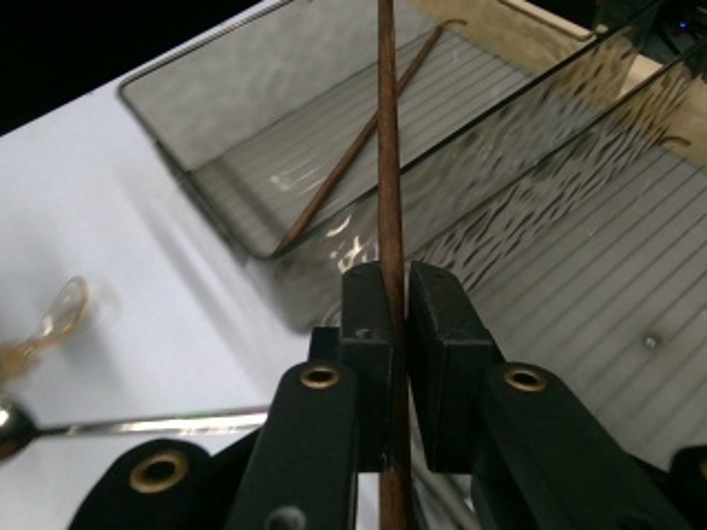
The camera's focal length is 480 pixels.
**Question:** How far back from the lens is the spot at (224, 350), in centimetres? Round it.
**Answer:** 25 centimetres

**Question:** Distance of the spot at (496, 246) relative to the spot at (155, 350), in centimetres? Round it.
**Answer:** 18 centimetres

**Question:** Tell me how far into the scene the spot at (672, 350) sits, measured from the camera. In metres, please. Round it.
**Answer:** 0.22 metres

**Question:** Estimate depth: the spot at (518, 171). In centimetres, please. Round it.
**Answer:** 28 centimetres

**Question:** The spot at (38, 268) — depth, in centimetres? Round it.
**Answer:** 29 centimetres

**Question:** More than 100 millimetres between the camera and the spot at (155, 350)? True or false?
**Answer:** true

